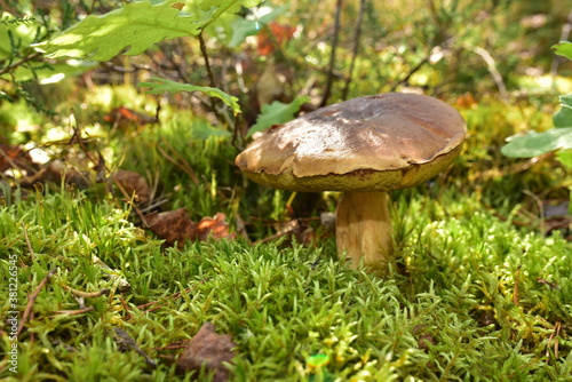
camera-to-fallen dry leaf near (128, 118) distance - 48 cm
measured distance the mushroom stem near (364, 228) to the green leaf near (188, 87) - 13 cm
spatial distance the fallen dry leaf near (128, 118) to the thin twig near (33, 300) - 25 cm
true distance the mushroom cap near (357, 145) to point (452, 257) - 10 cm
